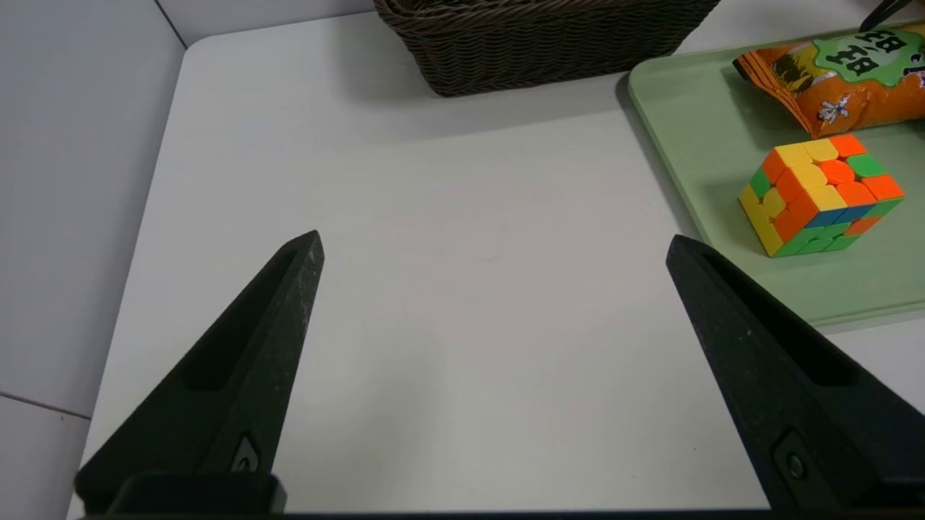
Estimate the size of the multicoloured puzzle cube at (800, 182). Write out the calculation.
Actual span ≈ 8.4 cm
Opposite edges: (772, 150), (853, 242)
Span in pixels = sqrt((853 - 772)^2 + (242 - 150)^2) = 123 px
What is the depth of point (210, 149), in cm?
41.9
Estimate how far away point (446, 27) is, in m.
0.333
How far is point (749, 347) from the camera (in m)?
0.089
